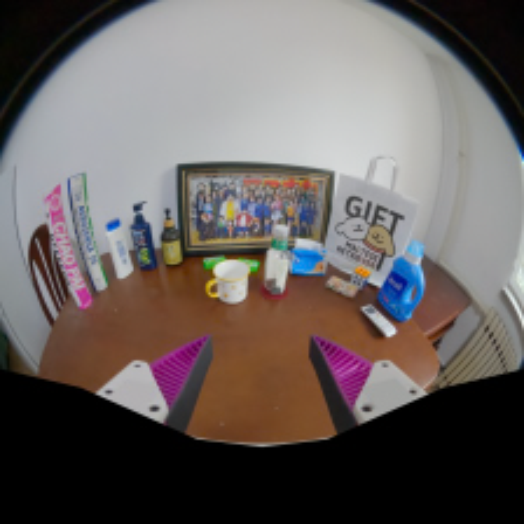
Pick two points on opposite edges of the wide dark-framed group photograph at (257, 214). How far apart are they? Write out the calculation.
Actual span ≈ 31.9 cm
Edge pixels: (255, 166), (259, 250)
Apparent span = √((259 − 255)² + (250 − 166)²) = 84 px
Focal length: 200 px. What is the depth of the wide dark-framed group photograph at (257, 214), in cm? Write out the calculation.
Depth = focal length × actual span / apparent span = 200 × 31.9 / 84 = 76.0 cm
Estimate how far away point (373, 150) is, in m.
0.766
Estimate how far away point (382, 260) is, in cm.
61.5
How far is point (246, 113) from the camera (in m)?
0.601
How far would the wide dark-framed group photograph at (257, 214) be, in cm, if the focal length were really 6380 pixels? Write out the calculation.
Depth = focal length × actual span / apparent span = 6380 × 31.9 / 84 = 2422.9 cm
